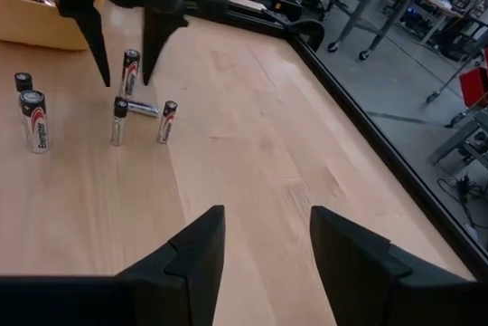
Input: Which side of the small dark battery near (23, 80) do I nudge, left or right, so it ends up closer to the middle of the image?
Output: left
Input: If this photo were rotated 180 degrees, would the silvery battery near (132, 54) end up left of centre?
Output: no
Input: Suppose the planner mirrors the frame horizontally. Which side, right or left, holds the silvery battery near (132, 54)?
Output: right
